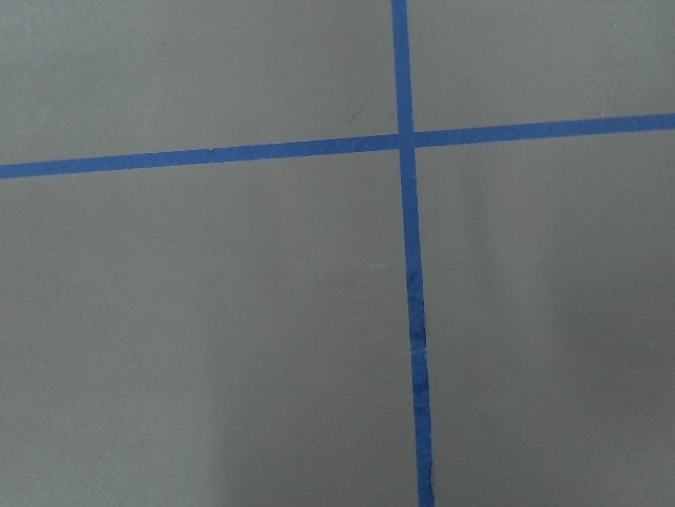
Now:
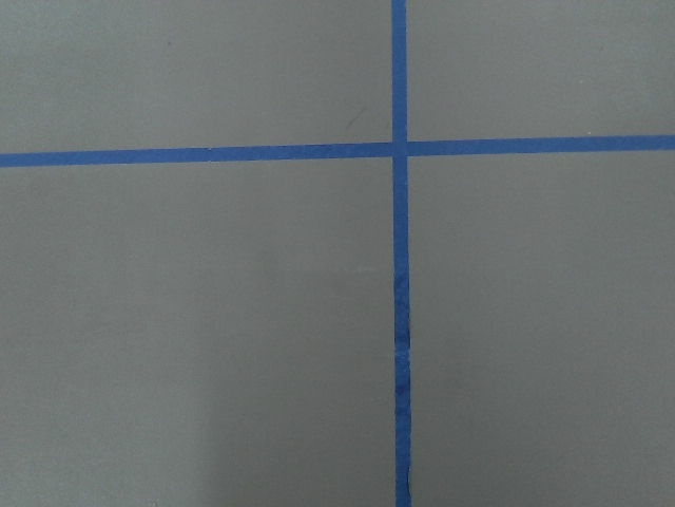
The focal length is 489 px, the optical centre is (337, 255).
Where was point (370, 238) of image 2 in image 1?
[380, 234]
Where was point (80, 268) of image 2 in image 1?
[85, 279]
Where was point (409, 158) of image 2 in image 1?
[417, 150]
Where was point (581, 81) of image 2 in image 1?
[592, 61]
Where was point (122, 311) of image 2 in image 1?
[130, 320]
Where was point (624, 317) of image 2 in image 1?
[647, 303]
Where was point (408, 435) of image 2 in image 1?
[428, 435]
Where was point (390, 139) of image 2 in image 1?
[396, 131]
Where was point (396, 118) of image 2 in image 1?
[400, 109]
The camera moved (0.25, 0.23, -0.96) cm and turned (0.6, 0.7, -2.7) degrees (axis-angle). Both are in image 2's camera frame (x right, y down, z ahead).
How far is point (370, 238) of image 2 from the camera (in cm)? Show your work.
Same point in image 1: (380, 234)
Lens distortion: small
Corrected for the turn = (380, 234) rotated by (-0.6, -0.7, 2.7) degrees = (375, 241)
Parallax in x = 375 - 370 = 5 px, too small to triangulate
Depth: about 33.0 cm
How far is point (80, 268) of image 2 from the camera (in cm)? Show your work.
Same point in image 1: (85, 279)
Lens distortion: small
Corrected for the turn = (85, 279) rotated by (-0.6, -0.7, 2.7) degrees = (76, 272)
Parallax in x = 76 - 80 = -4 px, too small to triangulate
Depth: about 34.5 cm
